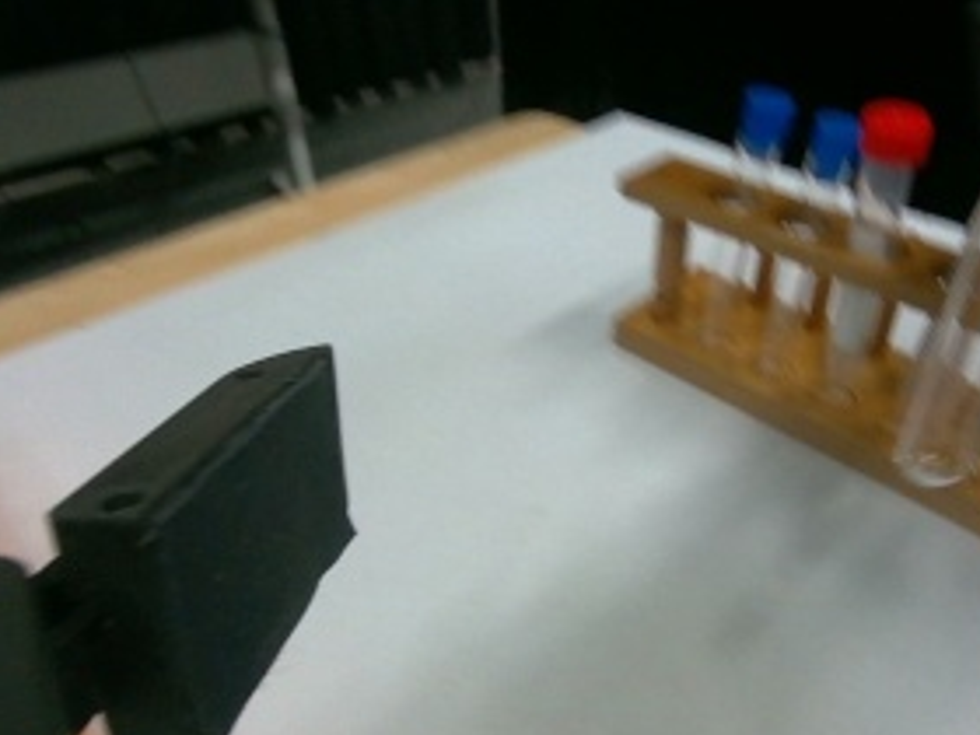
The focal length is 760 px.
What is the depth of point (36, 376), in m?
0.337
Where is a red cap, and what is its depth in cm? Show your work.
Location: (894, 120)
Opposite edges: (862, 133), (932, 133)
Size in pixels = 932 − 862 = 70 px
True size ≈ 2.1 cm
Distance = focal length × true size ÷ size in pixels = 760 × 2.1 ÷ 70 = 22.8 cm
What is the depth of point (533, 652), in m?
0.236
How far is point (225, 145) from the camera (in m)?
2.048
